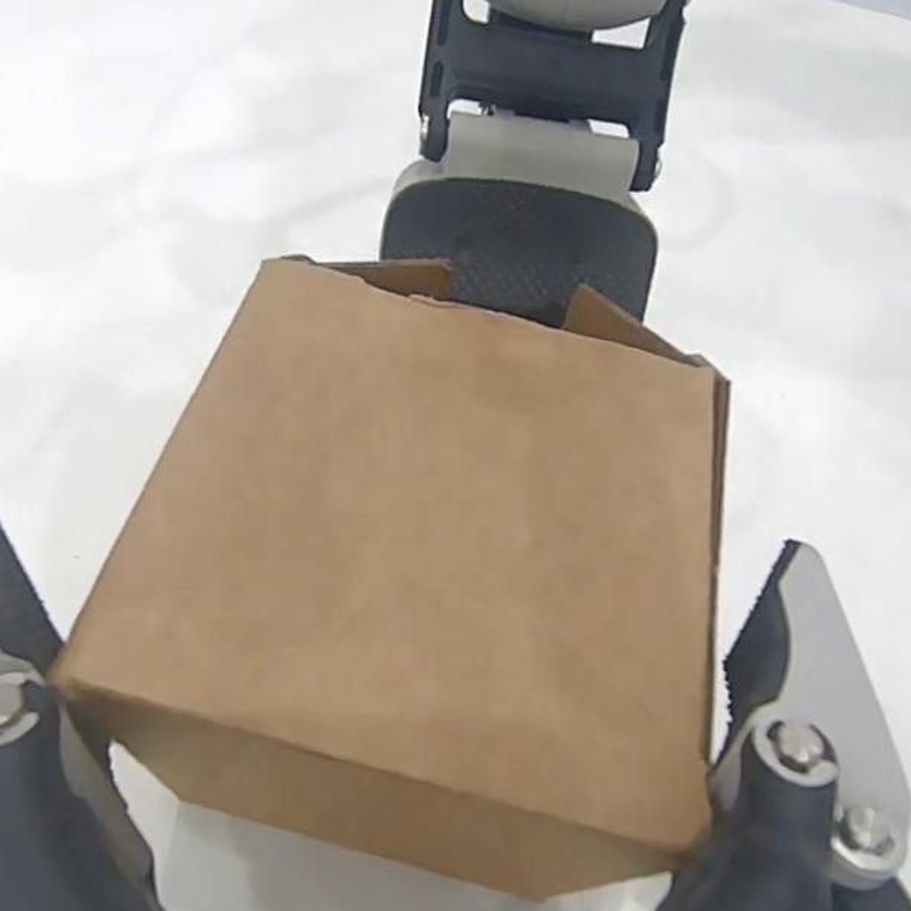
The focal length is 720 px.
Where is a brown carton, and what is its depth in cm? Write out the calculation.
Position in the image: (402, 596)
Opposite edges: (150, 480), (711, 637)
Size in the image = sqrt((711 - 150)**2 + (637 - 480)**2) = 583 px
Real size ~ 7.7 cm
Distance from the camera = focal length * real size / size in the image = 720 * 7.7 / 583 = 9.5 cm
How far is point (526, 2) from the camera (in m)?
0.134
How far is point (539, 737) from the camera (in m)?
0.083
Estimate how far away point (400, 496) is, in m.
0.098
